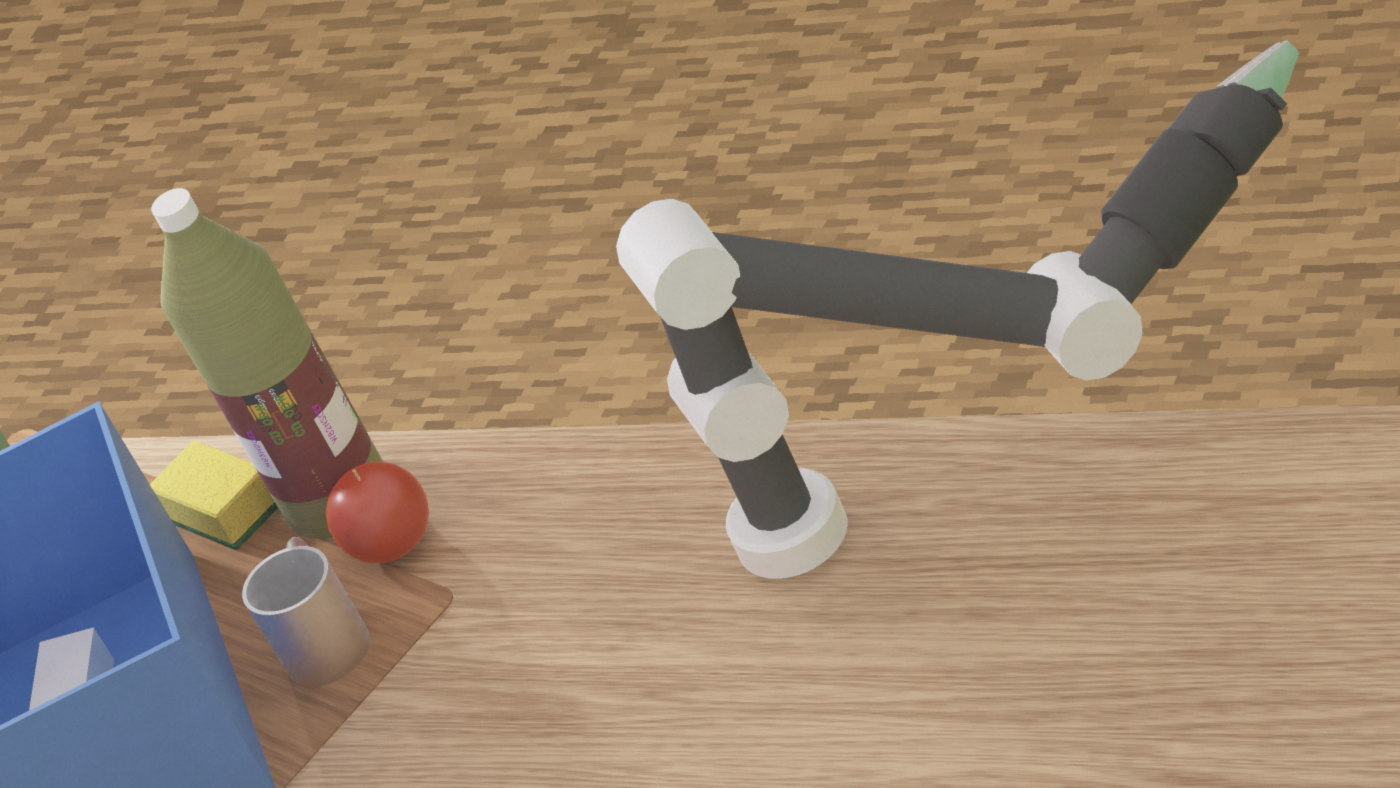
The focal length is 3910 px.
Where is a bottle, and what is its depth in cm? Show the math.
Location: (259, 362)
Edges: (209, 387), (309, 329)
Size in the image = sqrt((309 - 209)^2 + (387 - 329)^2) = 116 px
Physical size: about 8.6 cm
Depth = focal length * physical size / size in the image = 3910 * 8.6 / 116 = 289.9 cm
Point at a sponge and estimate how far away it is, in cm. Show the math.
Location: (214, 495)
Edges: (183, 528), (247, 461)
Size in the image = sqrt((247 - 183)^2 + (528 - 461)^2) = 93 px
Physical size: about 7.5 cm
Depth = focal length * physical size / size in the image = 3910 * 7.5 / 93 = 315.3 cm
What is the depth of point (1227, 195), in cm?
271.7
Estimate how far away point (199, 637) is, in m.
2.818
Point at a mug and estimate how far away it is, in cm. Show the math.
Location: (306, 615)
Edges: (270, 556), (343, 676)
Size in the image = sqrt((343 - 270)^2 + (676 - 556)^2) = 140 px
Physical size: about 10.4 cm
Depth = focal length * physical size / size in the image = 3910 * 10.4 / 140 = 290.5 cm
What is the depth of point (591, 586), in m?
2.861
